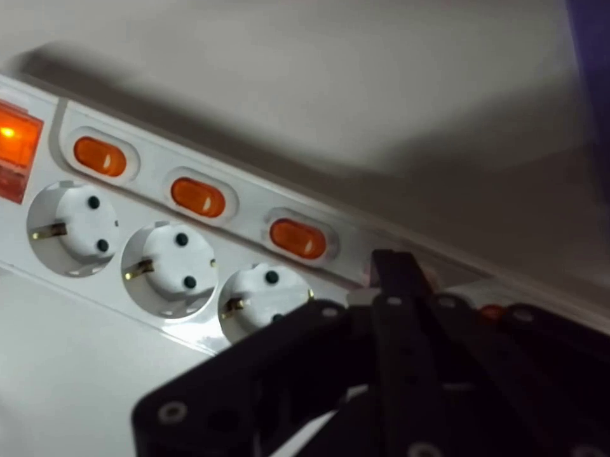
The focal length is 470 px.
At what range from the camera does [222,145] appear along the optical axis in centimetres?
21.2

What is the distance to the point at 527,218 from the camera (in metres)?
0.200

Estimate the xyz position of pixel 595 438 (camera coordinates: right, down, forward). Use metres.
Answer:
(0.045, 0.033, 0.072)

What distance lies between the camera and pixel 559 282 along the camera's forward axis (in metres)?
0.202

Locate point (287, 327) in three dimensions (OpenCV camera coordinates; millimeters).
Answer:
(-4, 24, 113)

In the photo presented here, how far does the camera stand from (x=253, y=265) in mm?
182

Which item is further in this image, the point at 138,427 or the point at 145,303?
the point at 145,303

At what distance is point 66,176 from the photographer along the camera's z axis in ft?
0.601

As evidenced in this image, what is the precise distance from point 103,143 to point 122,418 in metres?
0.143

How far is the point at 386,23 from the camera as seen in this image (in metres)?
0.196

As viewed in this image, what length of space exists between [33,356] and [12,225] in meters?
0.087

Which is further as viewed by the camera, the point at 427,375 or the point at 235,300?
the point at 235,300

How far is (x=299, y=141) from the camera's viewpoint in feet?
0.682

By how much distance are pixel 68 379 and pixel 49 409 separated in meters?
0.021

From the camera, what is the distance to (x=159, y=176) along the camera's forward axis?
0.598 ft

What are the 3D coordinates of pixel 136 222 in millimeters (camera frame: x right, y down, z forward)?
(-66, -2, 183)

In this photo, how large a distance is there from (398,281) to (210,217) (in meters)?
0.078

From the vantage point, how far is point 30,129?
184mm

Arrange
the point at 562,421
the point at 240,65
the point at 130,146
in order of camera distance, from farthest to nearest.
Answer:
1. the point at 240,65
2. the point at 130,146
3. the point at 562,421

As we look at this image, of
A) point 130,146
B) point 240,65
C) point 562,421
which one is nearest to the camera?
point 562,421

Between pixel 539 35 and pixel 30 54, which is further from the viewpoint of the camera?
pixel 30 54

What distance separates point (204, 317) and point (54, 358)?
108 millimetres

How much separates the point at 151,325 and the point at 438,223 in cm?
12.8
